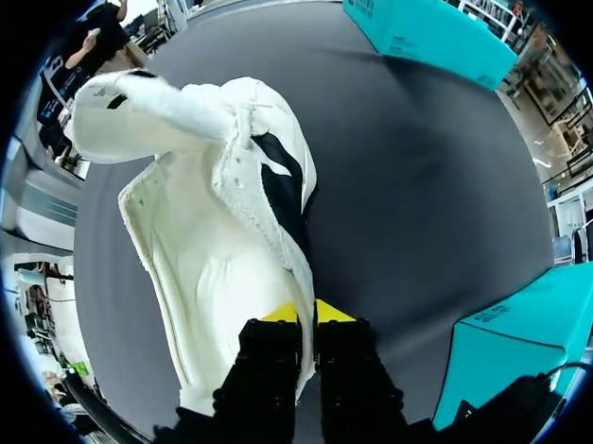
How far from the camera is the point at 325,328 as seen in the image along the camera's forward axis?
0.078 meters

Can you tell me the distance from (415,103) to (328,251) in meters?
0.227

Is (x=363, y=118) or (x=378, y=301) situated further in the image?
(x=363, y=118)

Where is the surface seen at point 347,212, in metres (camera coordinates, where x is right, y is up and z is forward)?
(0.045, 0.009, 0.172)

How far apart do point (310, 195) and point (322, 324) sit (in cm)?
12.2

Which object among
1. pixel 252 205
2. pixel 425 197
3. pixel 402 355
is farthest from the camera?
pixel 425 197

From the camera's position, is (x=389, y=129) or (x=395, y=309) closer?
(x=395, y=309)

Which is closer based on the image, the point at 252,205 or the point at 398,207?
the point at 252,205

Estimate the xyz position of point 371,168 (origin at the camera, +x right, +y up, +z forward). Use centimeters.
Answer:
(7.2, 5.3, 17.9)

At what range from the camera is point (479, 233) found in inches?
5.92

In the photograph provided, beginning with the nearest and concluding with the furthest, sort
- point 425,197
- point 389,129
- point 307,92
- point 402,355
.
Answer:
point 402,355
point 425,197
point 389,129
point 307,92

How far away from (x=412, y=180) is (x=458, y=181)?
0.214ft

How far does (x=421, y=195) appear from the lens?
0.168 metres

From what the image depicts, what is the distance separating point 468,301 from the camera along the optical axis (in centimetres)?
13.7

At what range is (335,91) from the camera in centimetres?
20.7

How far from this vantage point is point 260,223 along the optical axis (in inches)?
3.33

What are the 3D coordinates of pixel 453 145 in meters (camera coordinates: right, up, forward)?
(0.192, 0.097, 0.176)

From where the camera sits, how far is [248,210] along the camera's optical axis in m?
0.082

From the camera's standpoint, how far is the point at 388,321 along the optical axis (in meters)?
0.146

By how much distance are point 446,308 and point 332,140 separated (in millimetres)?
208

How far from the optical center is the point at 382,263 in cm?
15.9

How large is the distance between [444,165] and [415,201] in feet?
0.219

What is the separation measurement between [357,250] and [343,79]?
22.3 centimetres
